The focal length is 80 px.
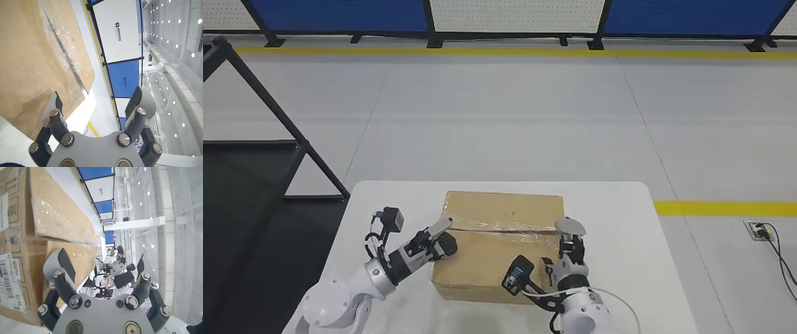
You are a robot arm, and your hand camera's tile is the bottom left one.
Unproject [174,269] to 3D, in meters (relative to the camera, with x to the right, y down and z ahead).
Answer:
(3.856, 1.050, 3.911)

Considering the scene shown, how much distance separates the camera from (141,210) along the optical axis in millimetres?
5348

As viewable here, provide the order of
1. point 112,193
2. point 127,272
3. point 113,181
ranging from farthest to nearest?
point 112,193 > point 113,181 > point 127,272

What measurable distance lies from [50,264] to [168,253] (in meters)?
5.267

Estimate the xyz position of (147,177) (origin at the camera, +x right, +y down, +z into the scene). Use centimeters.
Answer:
(266.9, -446.4, 419.9)

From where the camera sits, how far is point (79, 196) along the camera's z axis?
2.258 meters

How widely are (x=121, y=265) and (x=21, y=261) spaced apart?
1.024 ft

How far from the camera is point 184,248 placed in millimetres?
3328

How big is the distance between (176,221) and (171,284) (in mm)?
3394

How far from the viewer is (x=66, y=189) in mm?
1583

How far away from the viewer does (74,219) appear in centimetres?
19.3

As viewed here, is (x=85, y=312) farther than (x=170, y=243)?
No

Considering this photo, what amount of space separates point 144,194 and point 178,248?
156.25 inches

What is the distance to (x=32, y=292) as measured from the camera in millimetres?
87

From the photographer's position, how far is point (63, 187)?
1483 millimetres

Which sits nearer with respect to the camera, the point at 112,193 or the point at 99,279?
the point at 99,279

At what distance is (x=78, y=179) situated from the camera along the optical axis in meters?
2.229

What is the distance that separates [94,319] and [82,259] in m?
0.184

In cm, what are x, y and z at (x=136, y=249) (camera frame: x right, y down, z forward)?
(269.7, -11.9, 622.0)

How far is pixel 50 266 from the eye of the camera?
8.1 centimetres

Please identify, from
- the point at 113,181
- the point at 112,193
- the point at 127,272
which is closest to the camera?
the point at 127,272

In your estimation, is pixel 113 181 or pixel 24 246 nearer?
pixel 24 246

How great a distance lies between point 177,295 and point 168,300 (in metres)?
0.644
